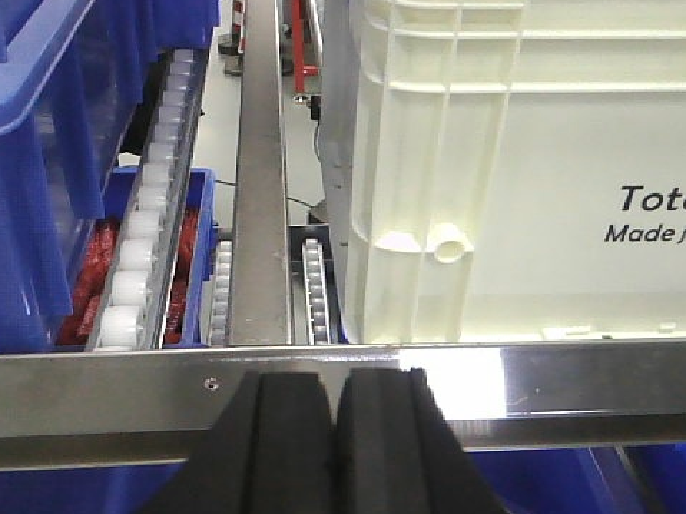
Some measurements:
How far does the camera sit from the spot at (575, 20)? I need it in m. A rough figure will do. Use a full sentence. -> The camera sees the spot at (575, 20) at a depth of 0.30 m.
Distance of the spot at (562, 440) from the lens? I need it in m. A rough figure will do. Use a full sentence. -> Seen from the camera, the spot at (562, 440) lies at a depth of 0.38 m.
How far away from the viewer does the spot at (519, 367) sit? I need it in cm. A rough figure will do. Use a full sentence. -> The camera is separated from the spot at (519, 367) by 38 cm.
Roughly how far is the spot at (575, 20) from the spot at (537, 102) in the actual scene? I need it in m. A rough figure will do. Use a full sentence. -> A straight line from the spot at (575, 20) to the spot at (537, 102) would be 0.04 m long.
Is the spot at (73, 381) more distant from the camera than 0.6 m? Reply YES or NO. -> NO.
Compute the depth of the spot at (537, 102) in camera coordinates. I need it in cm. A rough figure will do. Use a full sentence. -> The camera is separated from the spot at (537, 102) by 32 cm.
